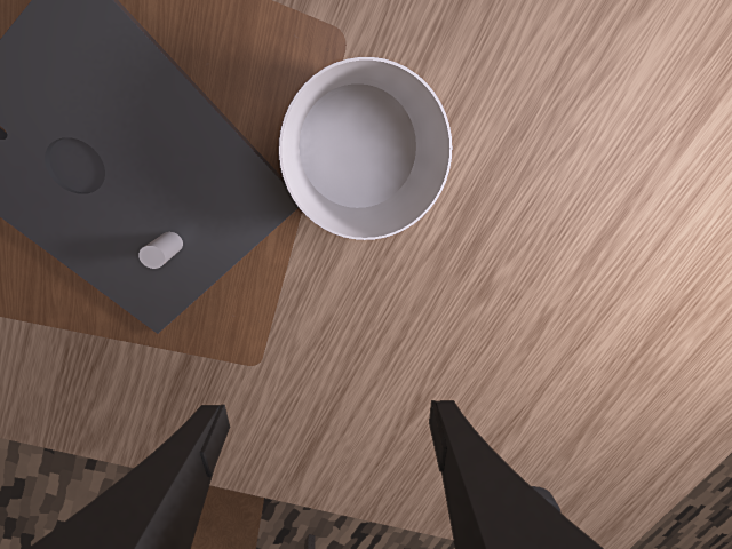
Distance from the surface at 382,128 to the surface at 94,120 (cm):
21.7
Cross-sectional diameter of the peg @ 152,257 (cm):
1.8
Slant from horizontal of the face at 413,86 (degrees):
85
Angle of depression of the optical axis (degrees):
67
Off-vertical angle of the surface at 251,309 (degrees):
90
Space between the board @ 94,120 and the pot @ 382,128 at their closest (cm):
1.4
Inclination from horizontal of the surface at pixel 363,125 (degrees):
0
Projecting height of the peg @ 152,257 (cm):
3.8
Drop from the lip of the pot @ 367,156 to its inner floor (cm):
7.0
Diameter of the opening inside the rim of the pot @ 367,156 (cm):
11.1
